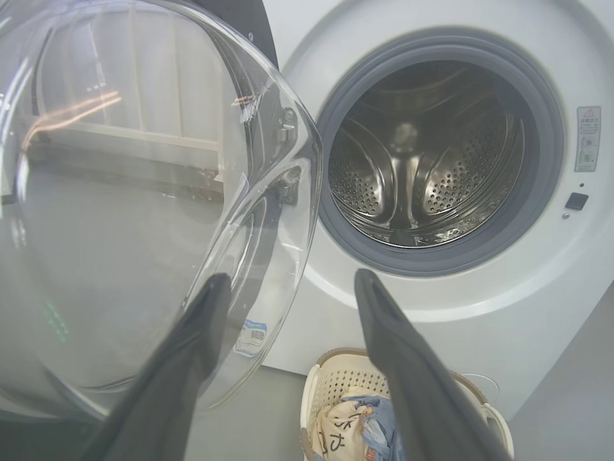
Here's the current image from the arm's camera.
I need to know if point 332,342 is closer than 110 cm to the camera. Yes.
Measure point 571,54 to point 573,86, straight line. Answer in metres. Approximately 0.035 m.
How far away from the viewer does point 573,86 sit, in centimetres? Approximately 37.0 cm.
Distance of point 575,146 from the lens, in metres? Approximately 0.396 m.
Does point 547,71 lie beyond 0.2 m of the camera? Yes.
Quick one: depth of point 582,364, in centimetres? Approximately 77.8 cm.
